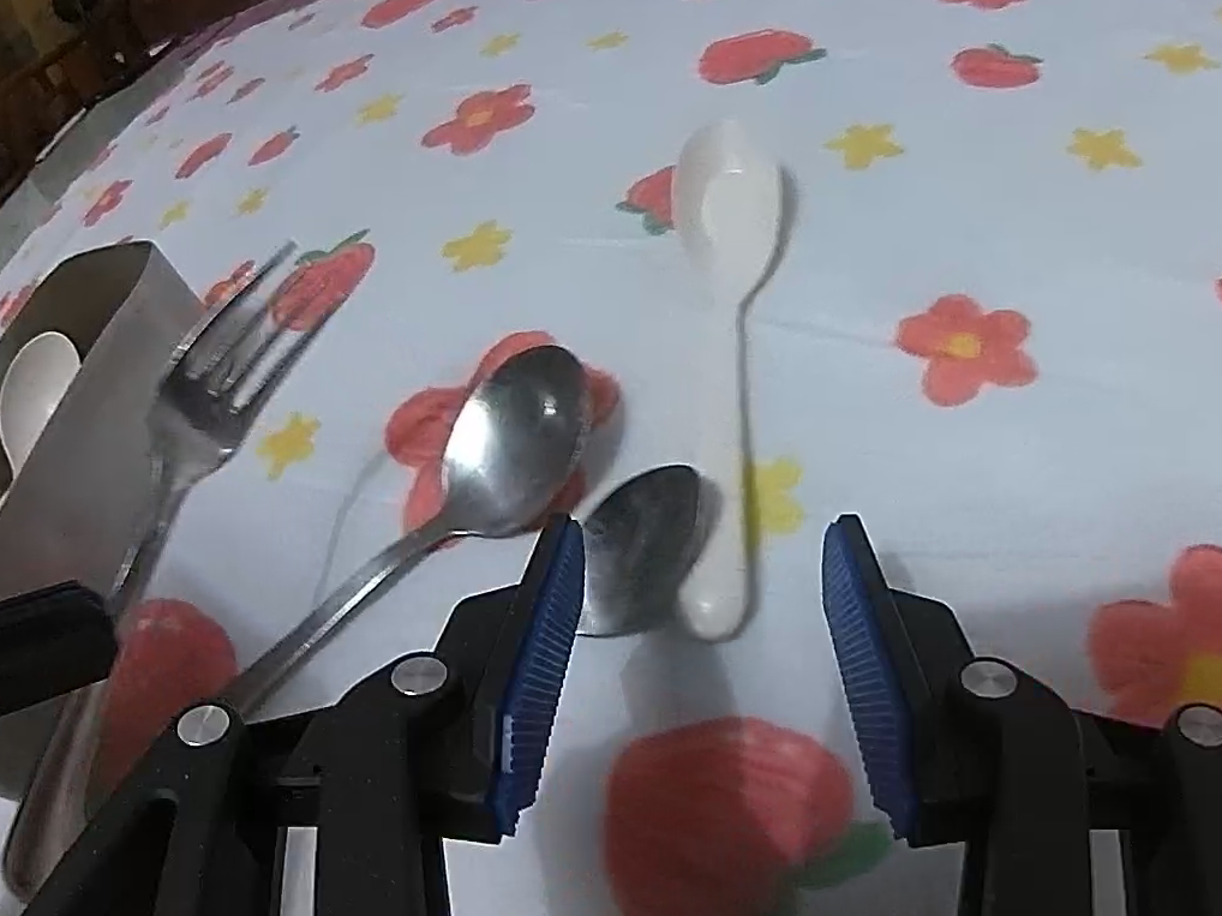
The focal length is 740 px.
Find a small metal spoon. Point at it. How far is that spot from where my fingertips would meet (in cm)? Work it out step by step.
Where the fingertips would meet: at (708, 558), depth ≈ 12.9 cm
Small metal spoon: at (644, 533), depth ≈ 14.9 cm
Ahead = object depth − fingertip depth = 14.9 − 12.9 = 2.0 cm
Right of the fingertips ≈ -1.3 cm
Down from the fingertips ≈ 0.0 cm
Total distance = √(ahead² + right² + down²) = √(2.0² + (-1.3)² + 0.0²) = 2.4 cm
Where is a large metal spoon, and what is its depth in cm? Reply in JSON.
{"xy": [516, 436], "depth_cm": 16.4}
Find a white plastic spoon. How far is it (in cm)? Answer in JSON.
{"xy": [730, 192], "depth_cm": 21.8}
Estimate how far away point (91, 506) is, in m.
0.174
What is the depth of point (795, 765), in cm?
12.2
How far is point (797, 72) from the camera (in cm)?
27.9
